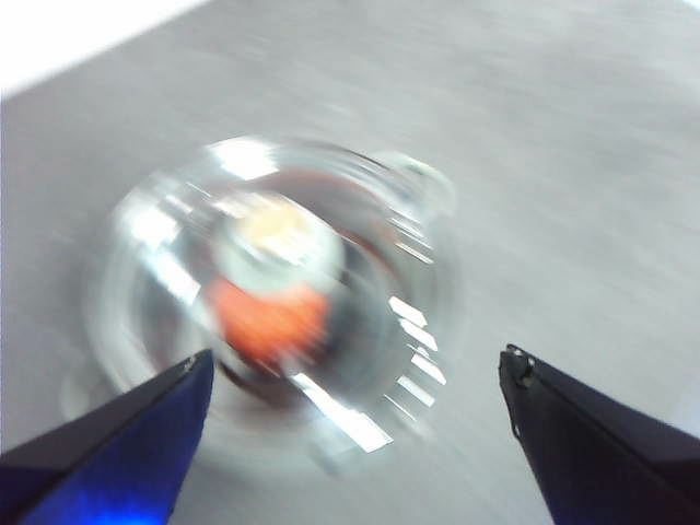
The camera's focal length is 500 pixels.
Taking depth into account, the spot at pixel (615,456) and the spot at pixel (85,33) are 739 millimetres apart.
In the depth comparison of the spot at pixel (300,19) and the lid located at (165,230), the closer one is the lid located at (165,230).
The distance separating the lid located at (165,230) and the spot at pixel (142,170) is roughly 211 millimetres.
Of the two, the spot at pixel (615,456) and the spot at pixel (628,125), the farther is the spot at pixel (628,125).
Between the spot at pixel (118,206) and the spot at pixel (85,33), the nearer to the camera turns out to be the spot at pixel (118,206).
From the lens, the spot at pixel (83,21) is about 616 millimetres away.
